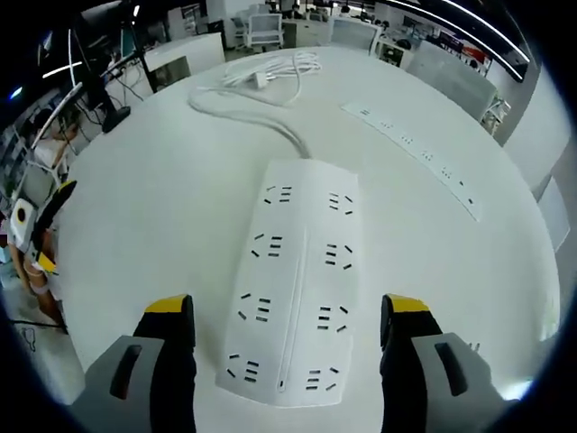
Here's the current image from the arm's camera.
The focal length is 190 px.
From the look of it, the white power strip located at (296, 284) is 4.7 inches from the camera.
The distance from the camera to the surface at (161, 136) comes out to 9.9 inches.
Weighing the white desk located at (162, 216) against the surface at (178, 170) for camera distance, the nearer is the white desk located at (162, 216).
